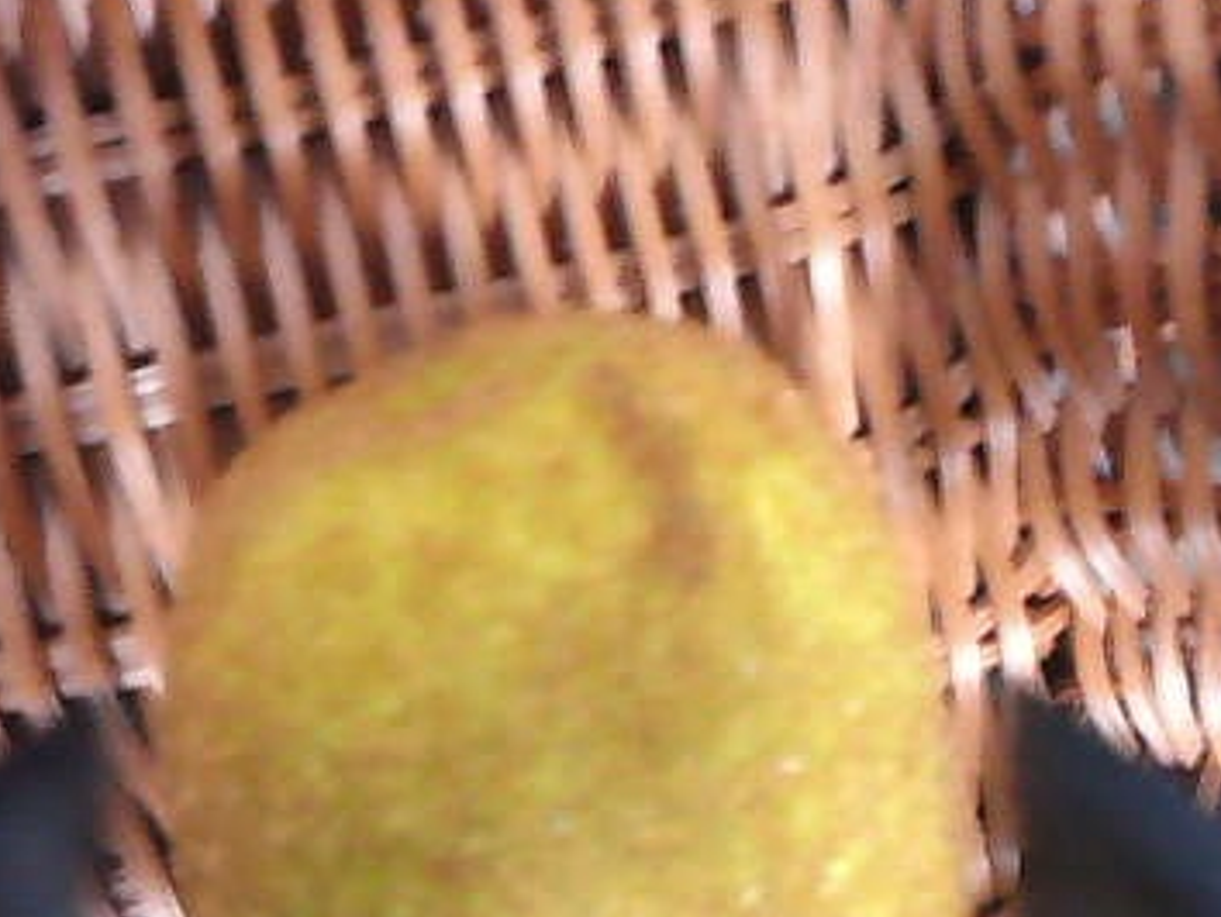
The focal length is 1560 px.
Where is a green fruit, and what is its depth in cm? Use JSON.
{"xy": [560, 780], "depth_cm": 9.8}
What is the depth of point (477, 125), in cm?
13.6
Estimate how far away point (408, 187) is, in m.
0.137
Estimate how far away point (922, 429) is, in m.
0.147
